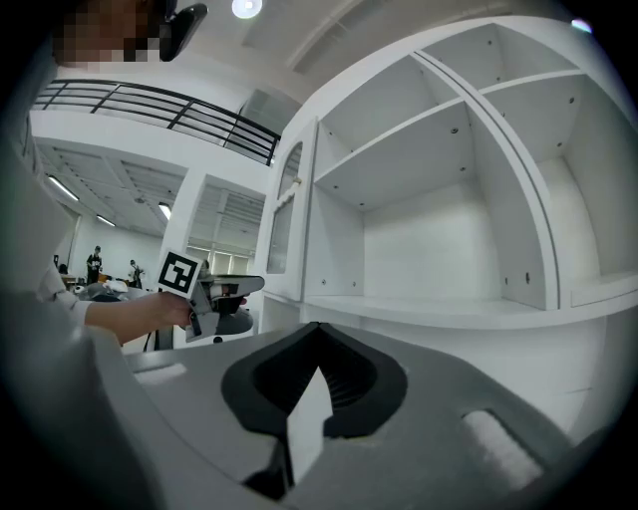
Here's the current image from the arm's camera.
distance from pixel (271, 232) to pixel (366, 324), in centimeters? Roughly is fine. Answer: I'd say 47 cm.
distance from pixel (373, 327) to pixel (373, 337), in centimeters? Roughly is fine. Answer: I'd say 42 cm.
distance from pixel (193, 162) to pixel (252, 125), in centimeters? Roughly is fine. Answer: I'd say 120 cm.
